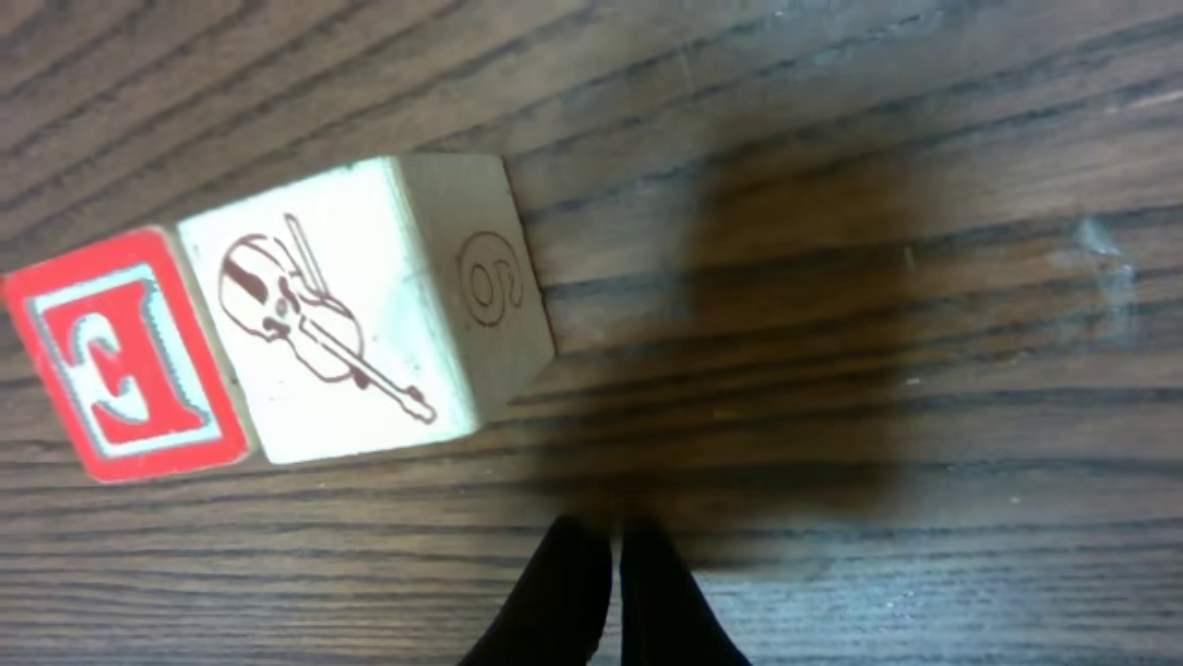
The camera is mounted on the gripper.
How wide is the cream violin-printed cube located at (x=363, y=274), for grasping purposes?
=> Roughly 39 millimeters.
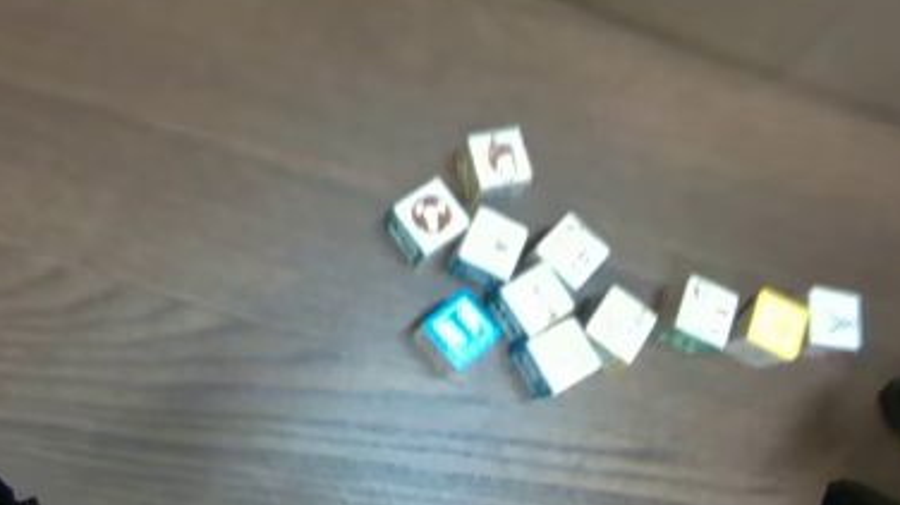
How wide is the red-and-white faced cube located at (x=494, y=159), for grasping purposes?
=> Roughly 39 millimeters.
